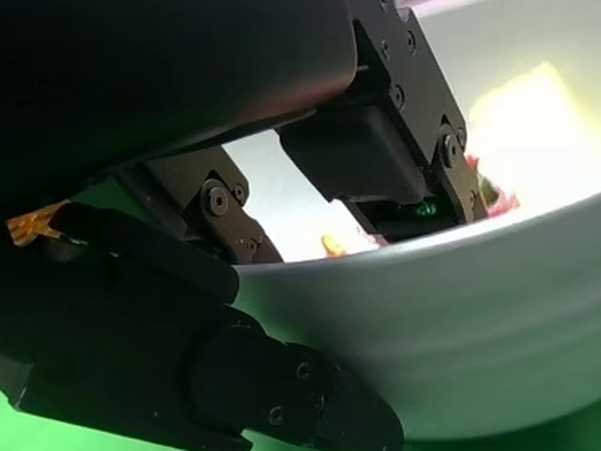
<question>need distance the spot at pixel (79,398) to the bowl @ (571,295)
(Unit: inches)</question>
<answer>I'd say 3.5 in.</answer>
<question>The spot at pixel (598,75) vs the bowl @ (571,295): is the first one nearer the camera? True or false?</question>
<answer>false</answer>
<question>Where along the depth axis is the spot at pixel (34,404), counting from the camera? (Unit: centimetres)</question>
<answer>9.4 cm.</answer>
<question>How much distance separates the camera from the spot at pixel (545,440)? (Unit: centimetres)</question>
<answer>It's 18.3 cm away.</answer>
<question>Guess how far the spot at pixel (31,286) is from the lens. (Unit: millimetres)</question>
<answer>I'd say 92 mm.</answer>
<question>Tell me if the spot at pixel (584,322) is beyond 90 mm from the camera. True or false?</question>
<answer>true</answer>
